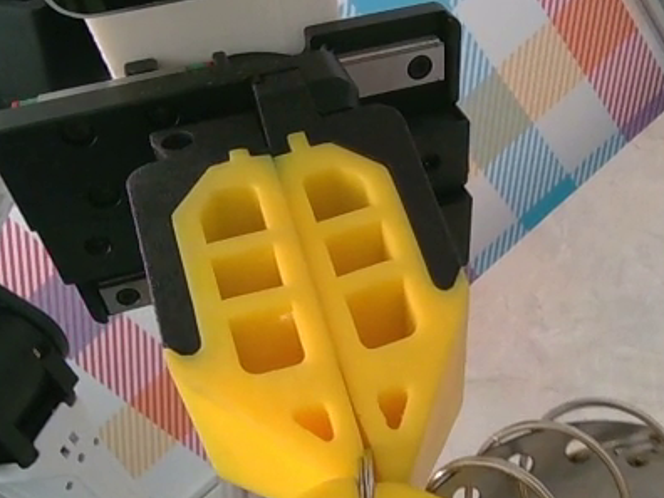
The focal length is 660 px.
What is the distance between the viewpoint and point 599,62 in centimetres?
81.2

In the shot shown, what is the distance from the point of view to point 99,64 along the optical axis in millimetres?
222

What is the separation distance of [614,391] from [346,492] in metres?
0.509

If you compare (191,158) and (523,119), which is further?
(523,119)

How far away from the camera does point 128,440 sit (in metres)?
0.841

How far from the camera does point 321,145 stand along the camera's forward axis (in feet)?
0.393

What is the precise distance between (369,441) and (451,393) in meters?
0.019

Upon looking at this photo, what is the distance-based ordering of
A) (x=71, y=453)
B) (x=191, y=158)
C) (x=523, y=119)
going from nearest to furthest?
1. (x=191, y=158)
2. (x=71, y=453)
3. (x=523, y=119)

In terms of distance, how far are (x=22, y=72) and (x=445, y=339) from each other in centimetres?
17.4

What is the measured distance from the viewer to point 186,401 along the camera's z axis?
102 millimetres

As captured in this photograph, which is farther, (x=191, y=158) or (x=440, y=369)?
(x=191, y=158)

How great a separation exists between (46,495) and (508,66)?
0.660 meters

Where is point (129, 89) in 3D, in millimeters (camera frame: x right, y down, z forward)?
(-39, -31, 131)

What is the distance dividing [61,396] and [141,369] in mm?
403

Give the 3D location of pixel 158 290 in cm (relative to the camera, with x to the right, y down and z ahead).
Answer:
(-2.8, 0.7, 10.6)

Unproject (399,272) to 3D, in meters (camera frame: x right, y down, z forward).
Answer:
(0.011, 0.004, 0.108)

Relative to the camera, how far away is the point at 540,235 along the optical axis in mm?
766

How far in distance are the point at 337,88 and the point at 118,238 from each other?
6.0 centimetres

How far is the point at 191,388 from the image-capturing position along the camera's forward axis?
0.099 metres

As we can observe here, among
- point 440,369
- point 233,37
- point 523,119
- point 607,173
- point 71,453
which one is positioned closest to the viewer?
point 440,369

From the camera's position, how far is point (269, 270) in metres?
0.111

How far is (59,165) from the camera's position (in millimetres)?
131
